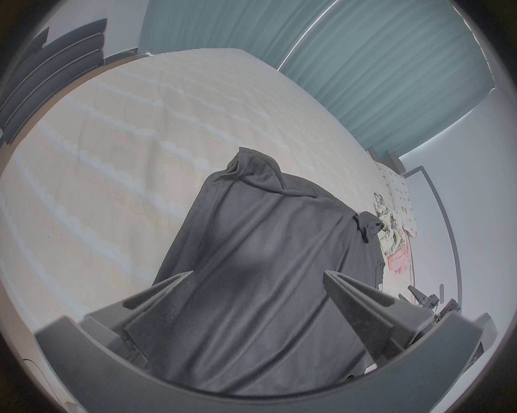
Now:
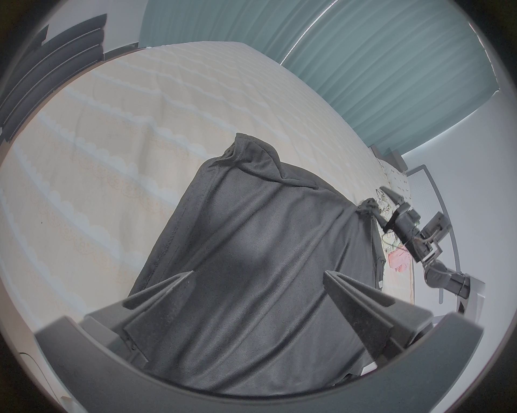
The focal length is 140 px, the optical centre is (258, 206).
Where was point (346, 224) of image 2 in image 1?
[345, 230]
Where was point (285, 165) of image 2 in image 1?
[285, 176]
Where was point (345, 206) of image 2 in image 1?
[344, 212]
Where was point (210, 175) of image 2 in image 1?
[215, 189]
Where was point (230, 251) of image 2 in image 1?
[236, 262]
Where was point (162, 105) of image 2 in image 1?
[165, 118]
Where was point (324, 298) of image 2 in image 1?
[325, 303]
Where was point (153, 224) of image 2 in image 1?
[161, 238]
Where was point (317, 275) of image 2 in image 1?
[318, 281]
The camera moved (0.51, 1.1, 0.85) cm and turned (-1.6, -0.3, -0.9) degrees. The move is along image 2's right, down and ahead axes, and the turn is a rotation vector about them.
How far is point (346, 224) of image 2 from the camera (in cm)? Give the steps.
In image 1: (345, 230)
Lens distortion: too large to triangulate
Estimated depth ≈ 29.0 cm
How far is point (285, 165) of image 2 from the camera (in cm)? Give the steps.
In image 1: (285, 176)
Lens distortion: small
Corrected for the turn = (285, 176) rotated by (1.6, 0.3, 0.9) degrees = (286, 172)
Shift in y = 172 - 165 = 7 px, too small to triangulate
Estimated depth ≈ 23.9 cm
